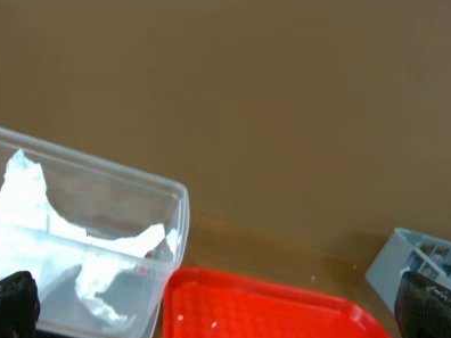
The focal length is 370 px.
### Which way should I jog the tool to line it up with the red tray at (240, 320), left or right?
right

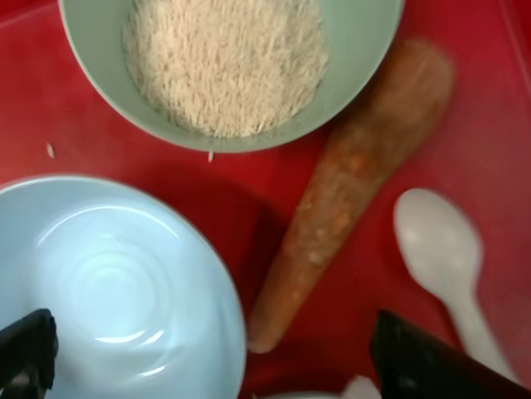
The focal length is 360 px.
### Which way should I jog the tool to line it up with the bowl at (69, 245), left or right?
left

